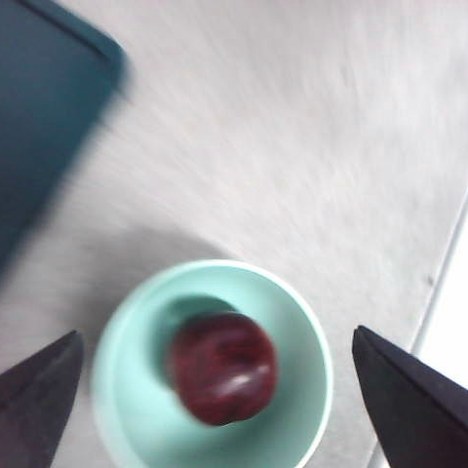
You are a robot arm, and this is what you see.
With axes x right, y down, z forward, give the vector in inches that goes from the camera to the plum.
(0.1, 2.7, 8.9)
